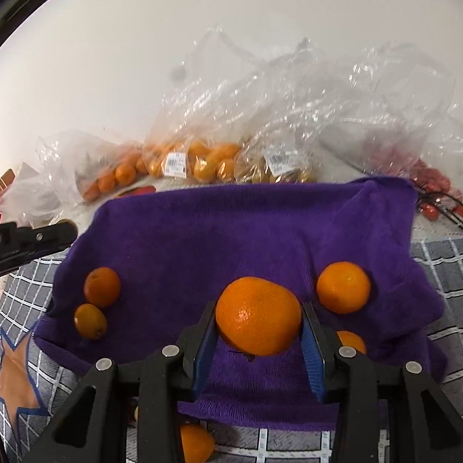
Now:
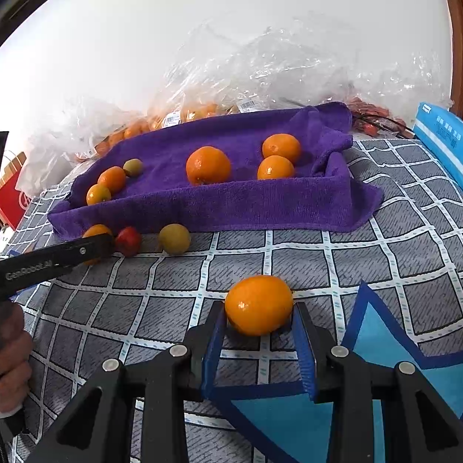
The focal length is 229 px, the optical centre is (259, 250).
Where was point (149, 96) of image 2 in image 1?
[146, 121]
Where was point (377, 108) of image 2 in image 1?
[438, 178]
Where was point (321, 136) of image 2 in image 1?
[398, 277]
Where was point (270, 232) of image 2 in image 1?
[324, 433]
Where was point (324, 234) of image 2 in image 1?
[380, 432]
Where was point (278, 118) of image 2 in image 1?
[327, 195]
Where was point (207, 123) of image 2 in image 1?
[226, 193]
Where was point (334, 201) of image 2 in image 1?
hidden
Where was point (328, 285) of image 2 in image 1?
out of view
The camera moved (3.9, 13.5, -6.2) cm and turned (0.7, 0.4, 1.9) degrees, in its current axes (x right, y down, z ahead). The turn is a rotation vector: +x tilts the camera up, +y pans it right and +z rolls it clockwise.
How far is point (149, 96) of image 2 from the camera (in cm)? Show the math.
Same point in image 1: (146, 121)
Lens distortion: too large to triangulate
Depth by eye ≈ 40.8 cm
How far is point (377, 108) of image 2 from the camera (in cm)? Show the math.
Same point in image 1: (438, 178)
Lens distortion: too large to triangulate
Depth by eye ≈ 29.8 cm
